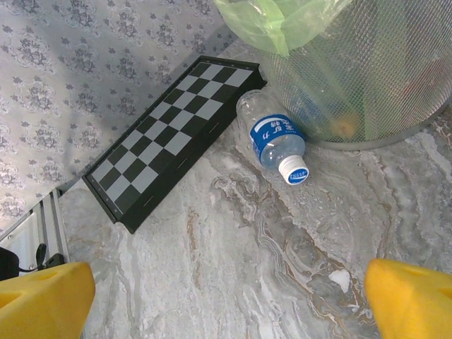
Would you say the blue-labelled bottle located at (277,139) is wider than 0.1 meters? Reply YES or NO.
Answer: NO.
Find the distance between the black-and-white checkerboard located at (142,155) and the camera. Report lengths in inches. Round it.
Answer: ~19 inches.
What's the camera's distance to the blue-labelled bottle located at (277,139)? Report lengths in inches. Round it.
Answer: ~13 inches.
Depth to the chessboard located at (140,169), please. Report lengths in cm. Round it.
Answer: ~46 centimeters.
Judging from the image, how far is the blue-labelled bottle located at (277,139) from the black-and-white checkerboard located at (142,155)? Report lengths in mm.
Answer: ~256 millimeters.
